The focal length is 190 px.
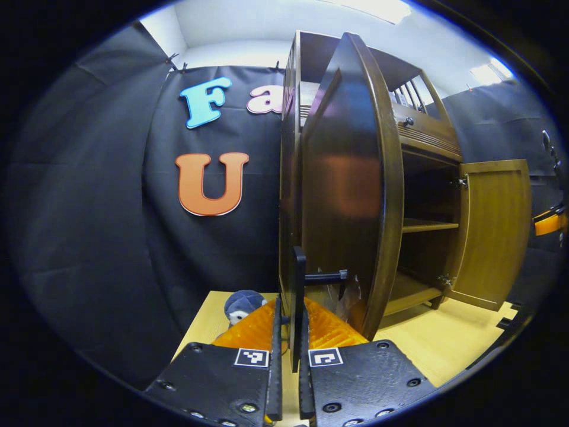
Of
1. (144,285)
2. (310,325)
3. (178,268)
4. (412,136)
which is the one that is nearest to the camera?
(310,325)

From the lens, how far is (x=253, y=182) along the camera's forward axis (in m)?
0.744

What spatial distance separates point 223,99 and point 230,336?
94.7 cm

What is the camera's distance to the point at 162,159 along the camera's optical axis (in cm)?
65.4

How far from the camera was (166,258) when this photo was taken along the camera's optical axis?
695mm

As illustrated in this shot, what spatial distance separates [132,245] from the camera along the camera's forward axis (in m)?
0.517

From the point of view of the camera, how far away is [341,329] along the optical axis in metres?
0.085

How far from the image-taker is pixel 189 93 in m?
0.651

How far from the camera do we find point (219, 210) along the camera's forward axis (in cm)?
72.8

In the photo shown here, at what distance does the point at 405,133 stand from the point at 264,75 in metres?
0.813

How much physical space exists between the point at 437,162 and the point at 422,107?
35.3 cm

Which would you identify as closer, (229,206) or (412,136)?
(412,136)

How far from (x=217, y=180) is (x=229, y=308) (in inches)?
22.38

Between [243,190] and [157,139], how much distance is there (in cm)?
48.1

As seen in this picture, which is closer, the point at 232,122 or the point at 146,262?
the point at 146,262

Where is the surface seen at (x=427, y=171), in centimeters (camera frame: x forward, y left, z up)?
(53.5, -52.2, 17.8)

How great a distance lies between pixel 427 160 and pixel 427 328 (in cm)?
55.8

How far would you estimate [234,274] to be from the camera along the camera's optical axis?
0.757m

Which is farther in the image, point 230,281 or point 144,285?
point 230,281

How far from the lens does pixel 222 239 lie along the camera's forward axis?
2.424 ft

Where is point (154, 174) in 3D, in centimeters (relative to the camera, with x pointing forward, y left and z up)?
(65.0, 55.0, 18.7)

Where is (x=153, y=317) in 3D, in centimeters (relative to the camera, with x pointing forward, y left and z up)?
(52.7, 55.0, -48.1)

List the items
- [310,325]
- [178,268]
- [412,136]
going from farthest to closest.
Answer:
[178,268] > [412,136] > [310,325]
